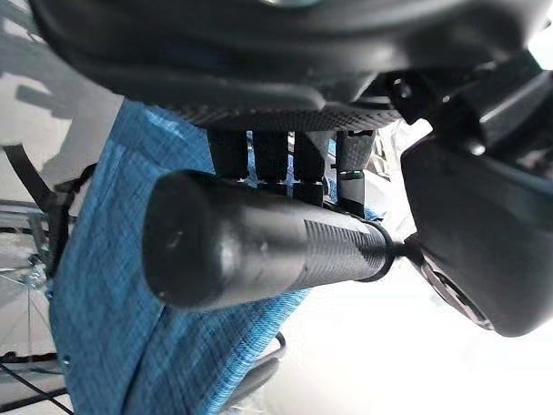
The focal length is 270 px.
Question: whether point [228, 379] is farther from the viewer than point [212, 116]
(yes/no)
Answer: Yes

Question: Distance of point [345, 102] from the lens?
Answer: 6.6 cm

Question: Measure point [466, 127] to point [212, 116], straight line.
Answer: 5.6 cm

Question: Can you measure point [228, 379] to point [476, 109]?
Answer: 21.8 cm

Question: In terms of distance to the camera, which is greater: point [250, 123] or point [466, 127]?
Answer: Point [250, 123]

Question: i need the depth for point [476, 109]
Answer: 5.2 cm

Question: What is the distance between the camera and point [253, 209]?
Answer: 6.3 cm

